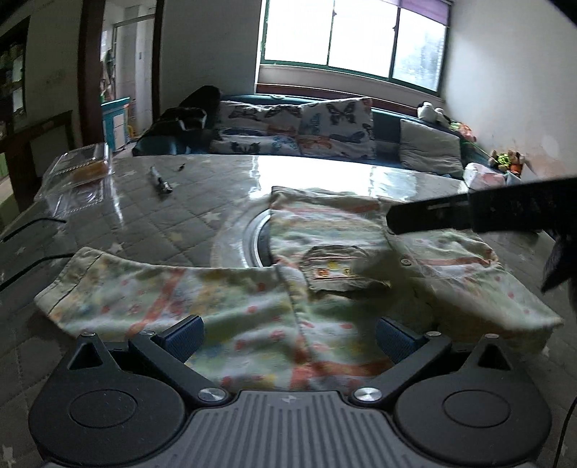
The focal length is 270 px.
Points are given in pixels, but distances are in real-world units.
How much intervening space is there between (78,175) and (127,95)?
4.133m

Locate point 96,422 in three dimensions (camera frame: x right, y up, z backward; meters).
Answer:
(-0.044, -0.039, -0.039)

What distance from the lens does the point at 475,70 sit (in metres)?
1.704

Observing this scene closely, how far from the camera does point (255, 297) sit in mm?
231

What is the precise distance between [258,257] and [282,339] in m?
0.116

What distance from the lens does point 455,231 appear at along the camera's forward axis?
36.8cm

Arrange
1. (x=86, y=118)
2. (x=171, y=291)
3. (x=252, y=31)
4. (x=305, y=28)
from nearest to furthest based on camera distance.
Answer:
(x=171, y=291), (x=252, y=31), (x=86, y=118), (x=305, y=28)

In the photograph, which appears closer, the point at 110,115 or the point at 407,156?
the point at 407,156

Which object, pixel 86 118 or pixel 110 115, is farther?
pixel 110 115

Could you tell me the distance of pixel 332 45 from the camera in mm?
2119

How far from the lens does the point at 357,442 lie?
0.044 meters

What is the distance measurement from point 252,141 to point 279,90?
2.515 ft

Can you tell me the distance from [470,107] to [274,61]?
2042 mm

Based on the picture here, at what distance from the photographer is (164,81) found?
5.302 feet

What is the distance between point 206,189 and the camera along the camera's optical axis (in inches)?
16.10

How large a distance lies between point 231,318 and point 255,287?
4.4cm

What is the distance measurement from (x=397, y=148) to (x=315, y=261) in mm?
2009

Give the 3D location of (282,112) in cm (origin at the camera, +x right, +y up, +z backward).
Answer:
(-5.6, 98.0, -168.2)

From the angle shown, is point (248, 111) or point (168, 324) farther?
point (248, 111)

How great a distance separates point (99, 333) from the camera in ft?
0.553

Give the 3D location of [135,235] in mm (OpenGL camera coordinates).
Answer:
(-192, 21, -291)

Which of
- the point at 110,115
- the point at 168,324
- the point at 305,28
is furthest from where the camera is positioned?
the point at 110,115

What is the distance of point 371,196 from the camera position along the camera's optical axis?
0.405 metres
